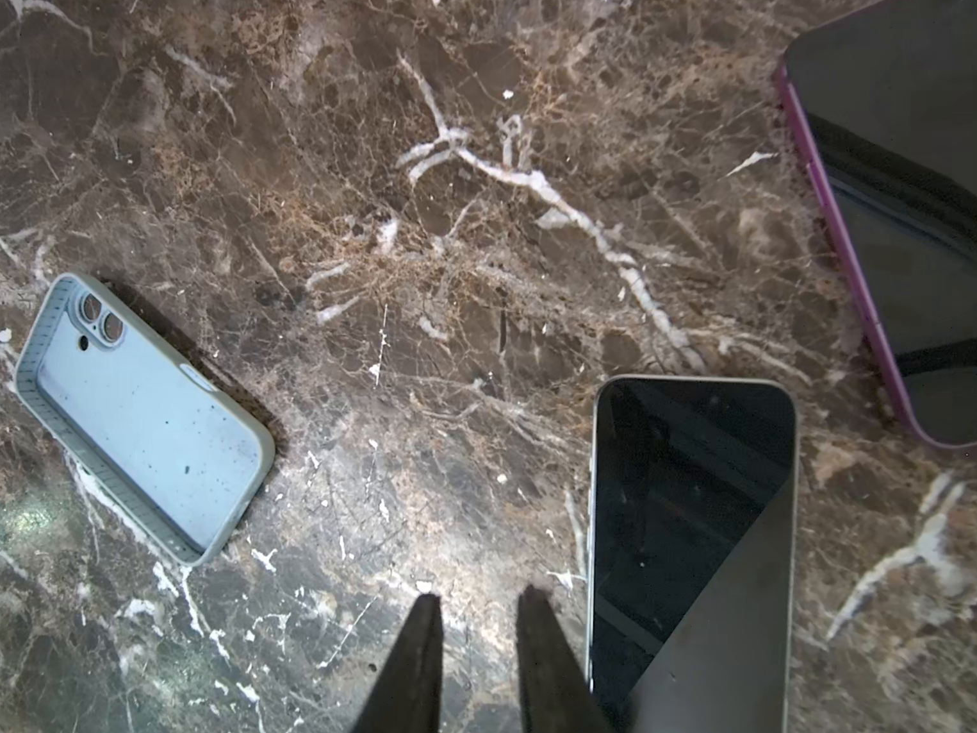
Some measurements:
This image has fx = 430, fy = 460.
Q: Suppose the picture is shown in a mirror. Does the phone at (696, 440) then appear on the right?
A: No.
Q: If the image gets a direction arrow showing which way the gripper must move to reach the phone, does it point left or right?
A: Right.
